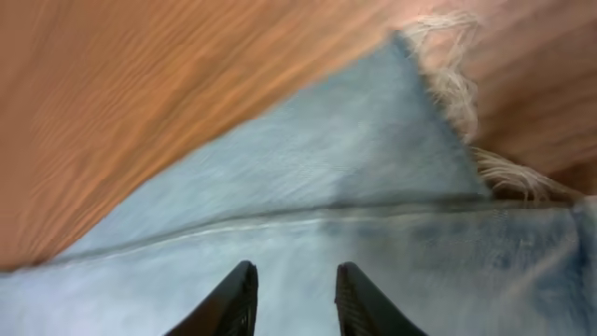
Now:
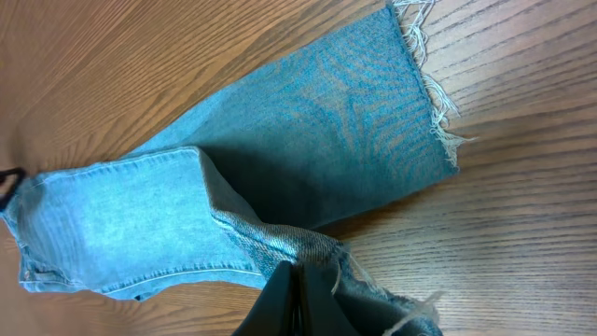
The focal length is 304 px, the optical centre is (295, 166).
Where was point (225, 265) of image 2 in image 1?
out of view
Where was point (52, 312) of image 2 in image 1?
out of view
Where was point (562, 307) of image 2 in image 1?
out of view
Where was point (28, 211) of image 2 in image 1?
out of view
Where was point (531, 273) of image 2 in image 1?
out of view
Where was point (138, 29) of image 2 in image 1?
[37, 76]
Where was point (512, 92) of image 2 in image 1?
out of view
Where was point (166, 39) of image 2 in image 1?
[72, 86]
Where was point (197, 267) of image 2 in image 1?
out of view
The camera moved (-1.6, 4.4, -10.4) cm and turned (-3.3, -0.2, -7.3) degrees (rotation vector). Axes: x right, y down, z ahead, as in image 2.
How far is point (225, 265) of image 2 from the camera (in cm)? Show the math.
In image 1: out of view, so can't triangulate
Depth ≈ 35.6 cm
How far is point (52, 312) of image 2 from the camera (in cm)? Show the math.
In image 1: out of view, so can't triangulate
Depth ≈ 76.2 cm
